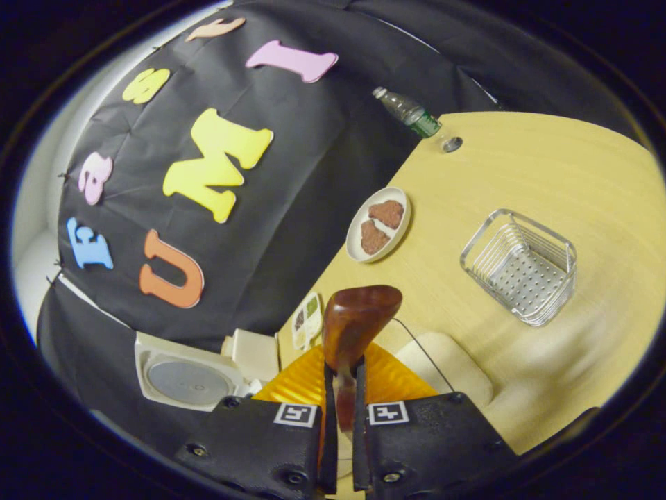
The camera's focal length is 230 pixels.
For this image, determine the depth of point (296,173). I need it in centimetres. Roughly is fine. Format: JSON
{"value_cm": 62}
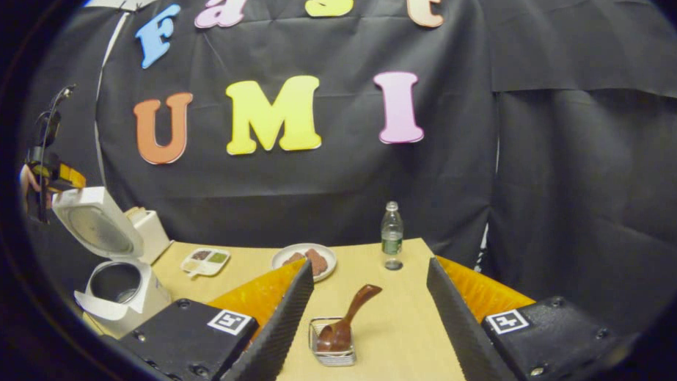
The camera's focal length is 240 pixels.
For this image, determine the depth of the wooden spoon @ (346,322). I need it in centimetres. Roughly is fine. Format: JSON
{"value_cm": 34}
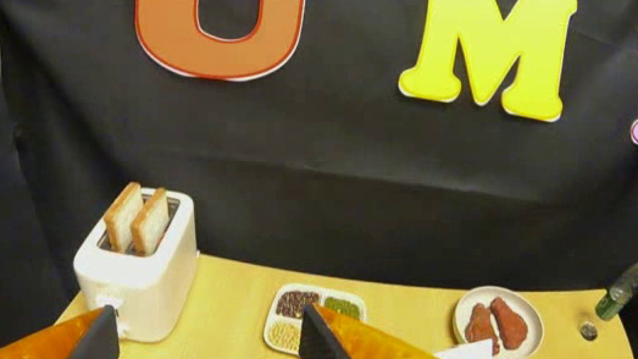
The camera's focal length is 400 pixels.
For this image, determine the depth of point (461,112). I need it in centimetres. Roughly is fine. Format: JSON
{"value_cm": 64}
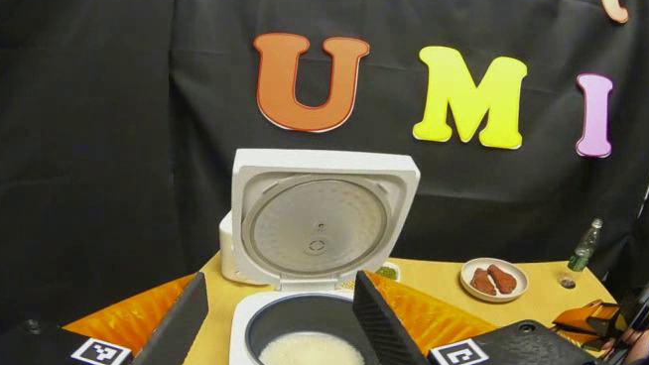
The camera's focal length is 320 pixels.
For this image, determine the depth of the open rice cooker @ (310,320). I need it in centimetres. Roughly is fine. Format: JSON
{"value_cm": 47}
